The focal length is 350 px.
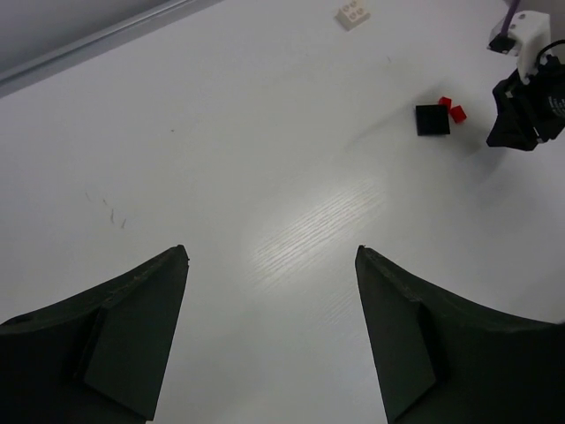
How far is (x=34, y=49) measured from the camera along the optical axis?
48.4cm

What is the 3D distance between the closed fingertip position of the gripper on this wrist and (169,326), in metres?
0.05

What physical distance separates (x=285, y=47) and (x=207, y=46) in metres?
0.12

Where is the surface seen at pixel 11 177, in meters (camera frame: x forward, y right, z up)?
(0.427, -0.343, 0.044)

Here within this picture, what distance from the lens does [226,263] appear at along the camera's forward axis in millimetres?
439

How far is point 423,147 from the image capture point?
52.0 cm

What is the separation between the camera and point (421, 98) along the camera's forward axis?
542 millimetres

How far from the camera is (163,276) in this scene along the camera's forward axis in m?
0.12

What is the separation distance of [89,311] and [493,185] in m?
0.58

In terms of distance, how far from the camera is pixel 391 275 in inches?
4.25

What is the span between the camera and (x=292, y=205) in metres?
0.47

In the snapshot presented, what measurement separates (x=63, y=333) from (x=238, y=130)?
1.447 feet

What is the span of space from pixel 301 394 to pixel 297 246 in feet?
0.59

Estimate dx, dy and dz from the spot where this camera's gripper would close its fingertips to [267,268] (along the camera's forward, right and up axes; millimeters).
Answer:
(296, -16, -53)

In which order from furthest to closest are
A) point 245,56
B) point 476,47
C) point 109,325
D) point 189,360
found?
point 476,47, point 245,56, point 189,360, point 109,325

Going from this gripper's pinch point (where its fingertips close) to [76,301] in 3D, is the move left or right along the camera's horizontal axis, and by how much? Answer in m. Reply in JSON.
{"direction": "left", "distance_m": 0.047}

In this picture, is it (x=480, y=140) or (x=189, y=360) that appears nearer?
(x=189, y=360)

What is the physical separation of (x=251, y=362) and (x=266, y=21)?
493 mm

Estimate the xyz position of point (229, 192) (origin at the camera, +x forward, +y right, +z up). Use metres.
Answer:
(0.462, -0.076, 0.027)

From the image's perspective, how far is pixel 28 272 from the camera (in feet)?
1.33

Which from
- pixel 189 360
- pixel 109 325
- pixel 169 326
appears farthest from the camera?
pixel 189 360

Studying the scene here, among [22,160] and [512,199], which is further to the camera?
[512,199]

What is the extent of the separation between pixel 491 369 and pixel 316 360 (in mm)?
405

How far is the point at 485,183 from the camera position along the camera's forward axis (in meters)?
0.52

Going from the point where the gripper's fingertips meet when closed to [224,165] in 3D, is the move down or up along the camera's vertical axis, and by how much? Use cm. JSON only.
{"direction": "up", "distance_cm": 8.2}

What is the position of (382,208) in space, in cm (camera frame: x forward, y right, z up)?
(48.8, 13.7, 0.6)

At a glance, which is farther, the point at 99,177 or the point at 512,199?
the point at 512,199
